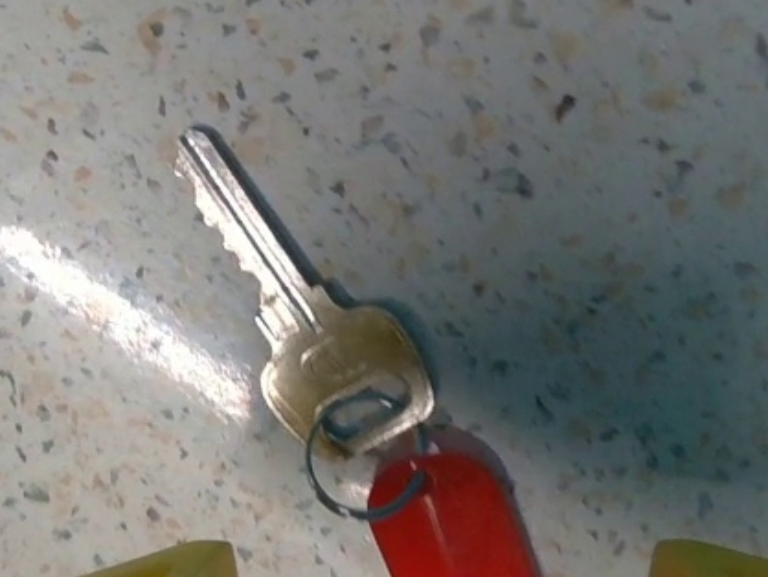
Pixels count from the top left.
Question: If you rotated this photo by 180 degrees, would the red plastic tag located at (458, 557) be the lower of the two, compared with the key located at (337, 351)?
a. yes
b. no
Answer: b

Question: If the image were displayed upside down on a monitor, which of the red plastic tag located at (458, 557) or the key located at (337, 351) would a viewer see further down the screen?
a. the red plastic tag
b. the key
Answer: b

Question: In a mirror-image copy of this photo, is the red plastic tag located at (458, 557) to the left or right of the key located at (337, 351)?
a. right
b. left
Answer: b

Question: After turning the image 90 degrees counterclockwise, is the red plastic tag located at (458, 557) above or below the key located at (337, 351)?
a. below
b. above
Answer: b

